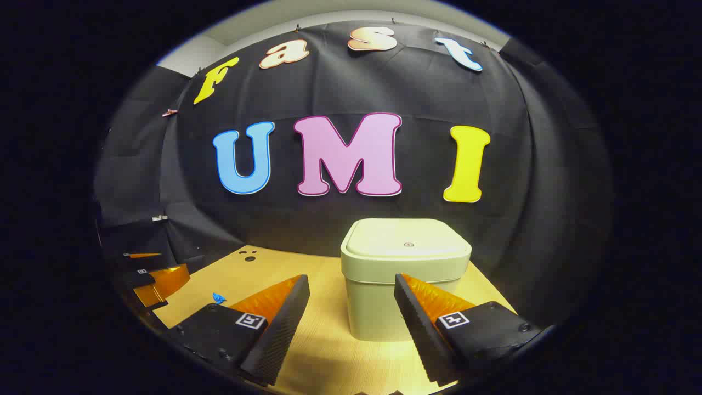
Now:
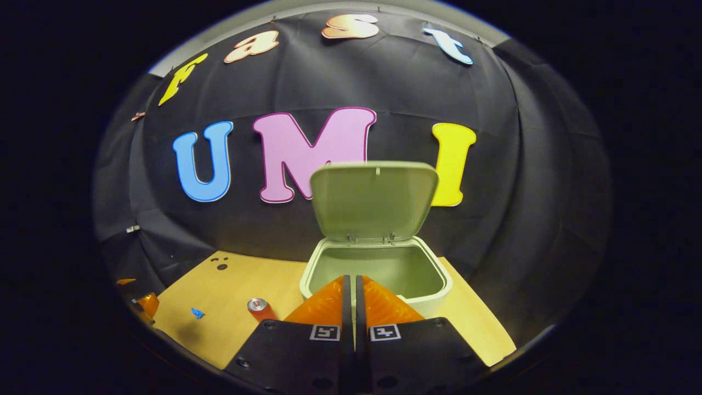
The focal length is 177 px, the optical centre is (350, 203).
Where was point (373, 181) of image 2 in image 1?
moved
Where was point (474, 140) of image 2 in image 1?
[488, 141]
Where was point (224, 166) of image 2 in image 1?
[265, 162]
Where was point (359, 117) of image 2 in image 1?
[387, 121]
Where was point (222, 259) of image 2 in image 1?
[250, 252]
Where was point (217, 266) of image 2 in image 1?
[245, 258]
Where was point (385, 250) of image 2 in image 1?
moved
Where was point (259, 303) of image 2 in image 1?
hidden
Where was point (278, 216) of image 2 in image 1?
[312, 209]
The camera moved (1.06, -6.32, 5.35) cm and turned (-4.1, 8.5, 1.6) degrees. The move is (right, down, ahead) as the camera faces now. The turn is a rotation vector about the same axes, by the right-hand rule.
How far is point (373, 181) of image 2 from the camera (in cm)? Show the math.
Match in image 1: it moved, so can't triangulate
Estimated depth ≈ 22.4 cm
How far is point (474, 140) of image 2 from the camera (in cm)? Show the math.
Match in image 1: (488, 141)
Lens distortion: too large to triangulate
Estimated depth ≈ 41.4 cm
